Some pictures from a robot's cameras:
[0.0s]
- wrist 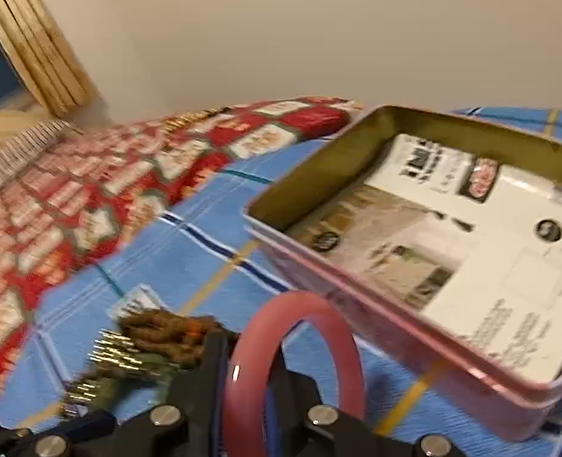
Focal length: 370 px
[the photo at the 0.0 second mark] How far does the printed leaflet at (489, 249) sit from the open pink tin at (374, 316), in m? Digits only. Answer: 0.093
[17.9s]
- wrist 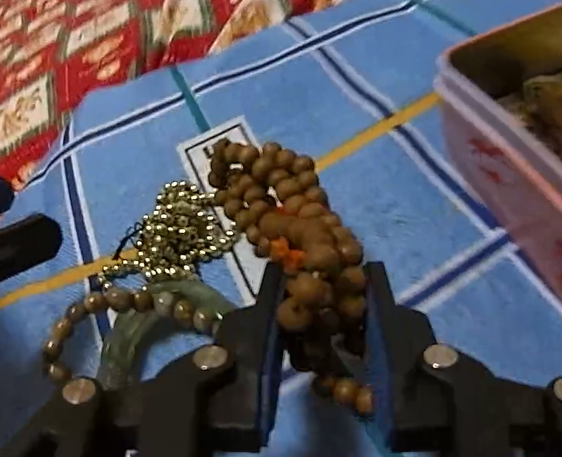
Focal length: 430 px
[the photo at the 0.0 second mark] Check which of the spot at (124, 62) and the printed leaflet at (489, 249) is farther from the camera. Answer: spot at (124, 62)
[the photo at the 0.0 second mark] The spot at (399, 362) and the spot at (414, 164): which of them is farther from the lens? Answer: spot at (414, 164)
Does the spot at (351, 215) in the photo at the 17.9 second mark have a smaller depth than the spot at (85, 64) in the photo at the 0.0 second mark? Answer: yes
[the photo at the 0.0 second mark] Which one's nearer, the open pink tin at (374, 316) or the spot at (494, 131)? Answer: open pink tin at (374, 316)
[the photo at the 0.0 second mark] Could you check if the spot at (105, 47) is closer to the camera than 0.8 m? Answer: no
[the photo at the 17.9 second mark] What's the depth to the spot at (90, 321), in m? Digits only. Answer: 0.167
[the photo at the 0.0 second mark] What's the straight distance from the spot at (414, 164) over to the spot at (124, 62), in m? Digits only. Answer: 2.299
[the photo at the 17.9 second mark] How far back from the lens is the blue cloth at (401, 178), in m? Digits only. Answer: 0.174
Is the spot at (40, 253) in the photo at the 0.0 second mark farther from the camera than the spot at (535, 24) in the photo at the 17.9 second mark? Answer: yes
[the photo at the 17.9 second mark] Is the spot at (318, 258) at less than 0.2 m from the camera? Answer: yes
